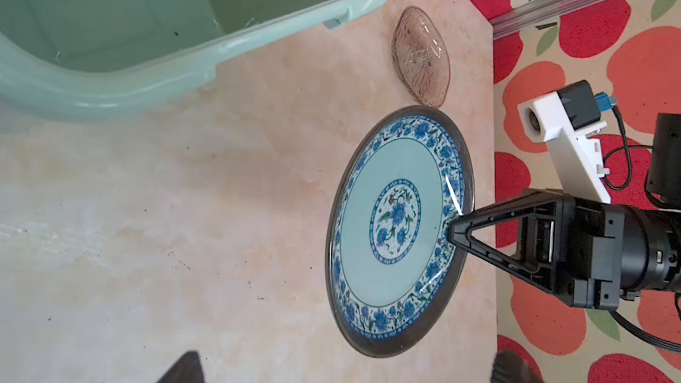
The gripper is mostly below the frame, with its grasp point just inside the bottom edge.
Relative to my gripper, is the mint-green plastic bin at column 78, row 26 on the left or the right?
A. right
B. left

B

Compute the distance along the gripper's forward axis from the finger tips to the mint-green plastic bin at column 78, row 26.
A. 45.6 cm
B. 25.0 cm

B

